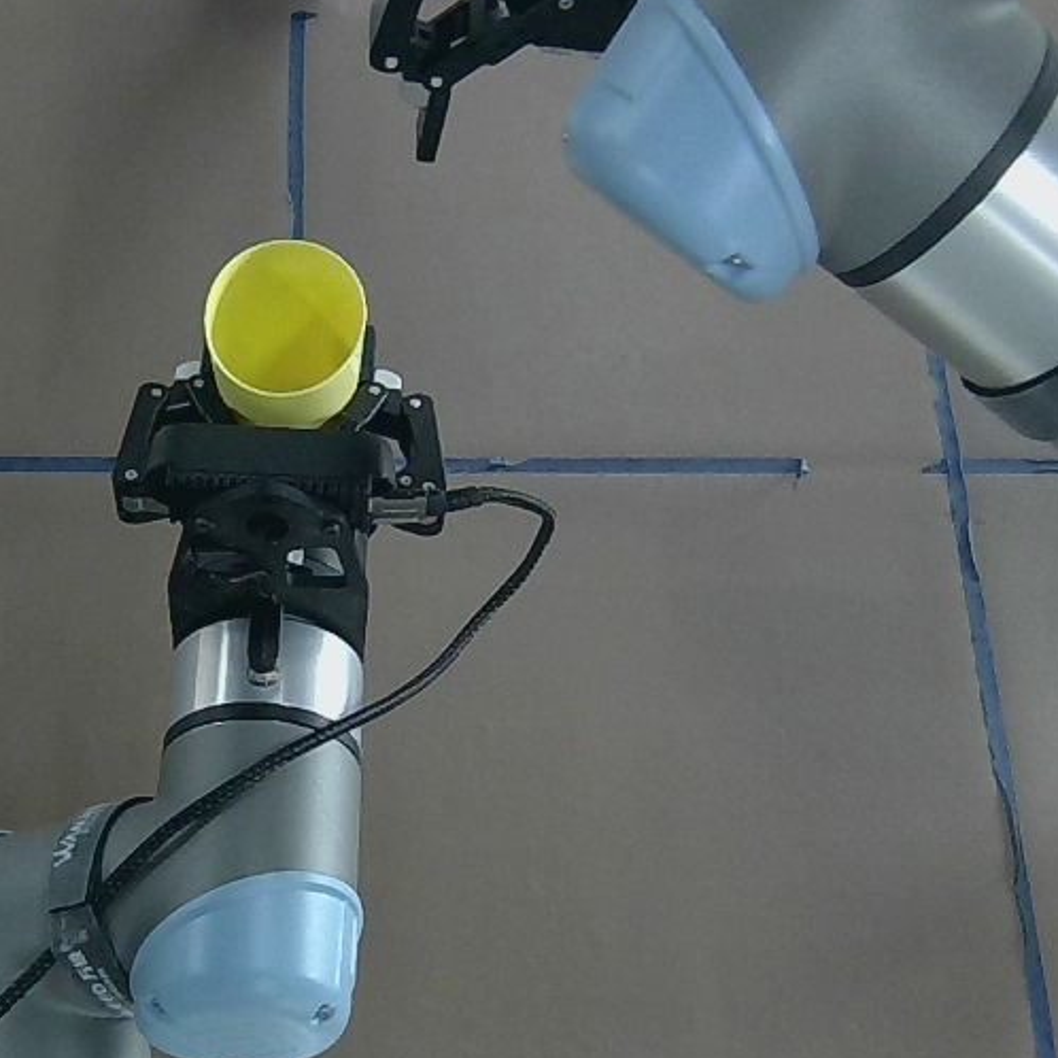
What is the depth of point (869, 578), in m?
0.875
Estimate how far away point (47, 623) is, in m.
0.862
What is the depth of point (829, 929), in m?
0.800
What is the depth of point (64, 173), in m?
0.973
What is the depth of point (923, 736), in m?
0.842
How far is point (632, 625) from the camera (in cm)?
86.3
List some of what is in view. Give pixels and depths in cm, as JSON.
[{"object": "yellow plastic cup", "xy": [285, 321], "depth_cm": 63.2}]
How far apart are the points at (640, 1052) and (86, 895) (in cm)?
37.6
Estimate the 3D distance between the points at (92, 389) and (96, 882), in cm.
46.8
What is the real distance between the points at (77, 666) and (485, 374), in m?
0.310
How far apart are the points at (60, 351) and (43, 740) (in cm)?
25.3
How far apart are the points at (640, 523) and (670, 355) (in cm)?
11.7
